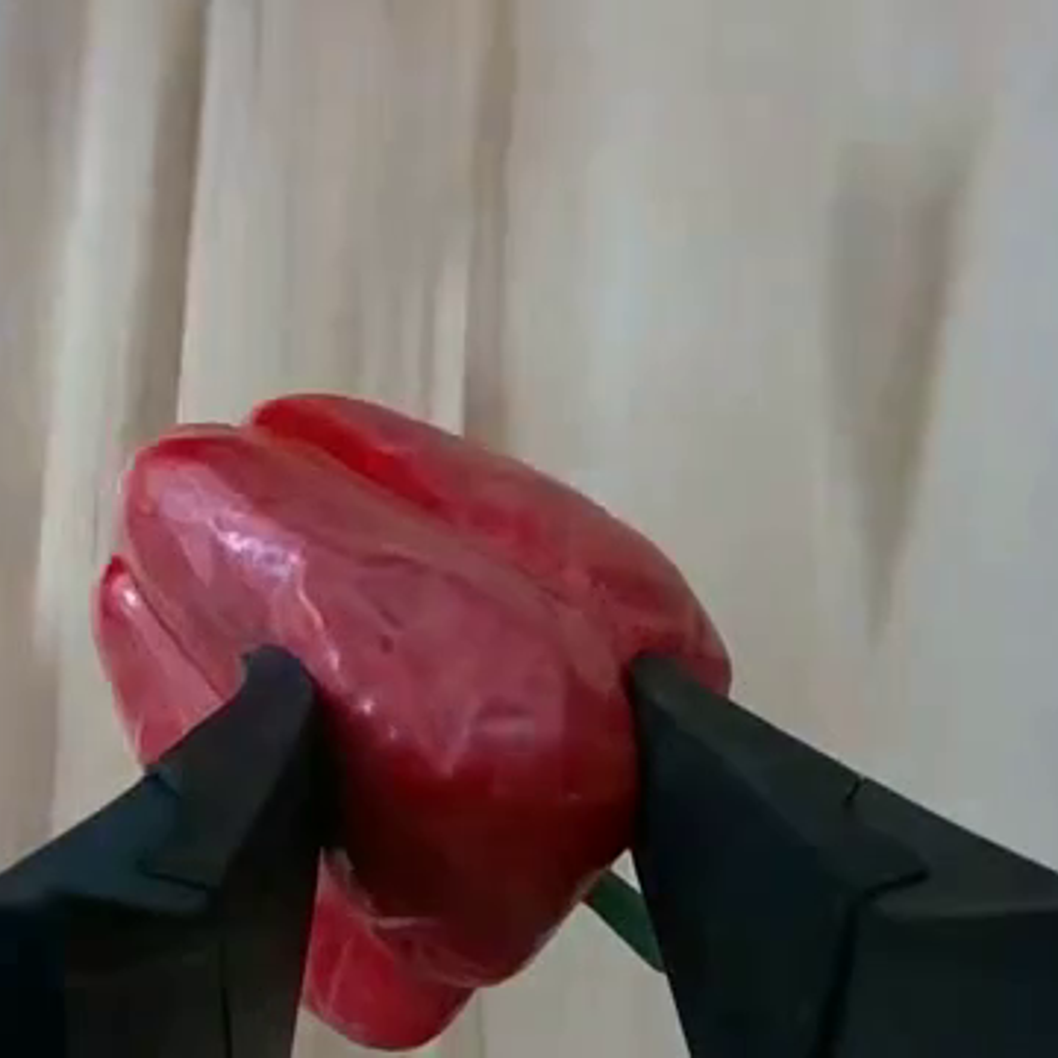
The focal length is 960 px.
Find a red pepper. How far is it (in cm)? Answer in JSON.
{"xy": [395, 692], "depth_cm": 9.1}
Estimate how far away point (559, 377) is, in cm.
24.9
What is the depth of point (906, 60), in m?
0.230
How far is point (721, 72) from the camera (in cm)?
24.1
